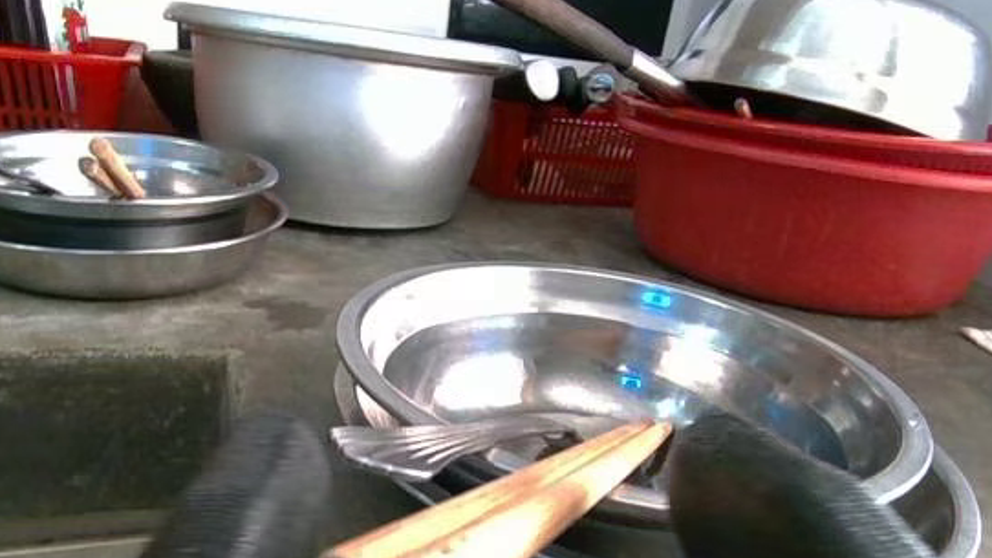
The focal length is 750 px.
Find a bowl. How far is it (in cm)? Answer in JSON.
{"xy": [465, 341], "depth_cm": 25.8}
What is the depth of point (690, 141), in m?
0.425
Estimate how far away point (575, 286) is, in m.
0.268
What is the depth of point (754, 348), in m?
0.245
